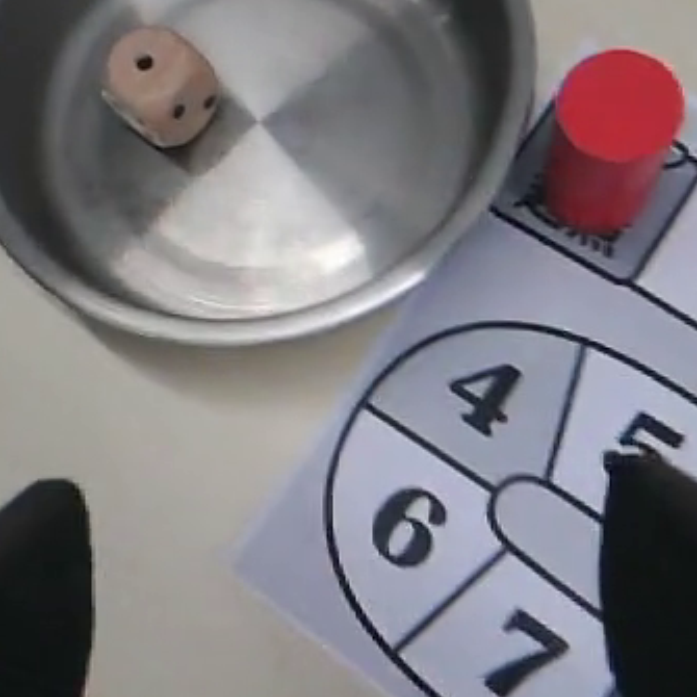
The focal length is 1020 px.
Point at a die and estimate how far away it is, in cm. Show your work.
Position in the image: (161, 86)
Opposite edges: (117, 41), (203, 127)
Size in the image = sqrt((203 - 117)**2 + (127 - 41)**2) = 122 px
True size ~ 3.9 cm
Depth = focal length * true size / size in the image = 1020 * 3.9 / 122 = 32.6 cm
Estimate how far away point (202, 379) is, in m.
0.33
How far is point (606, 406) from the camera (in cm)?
31.0
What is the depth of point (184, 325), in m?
0.29
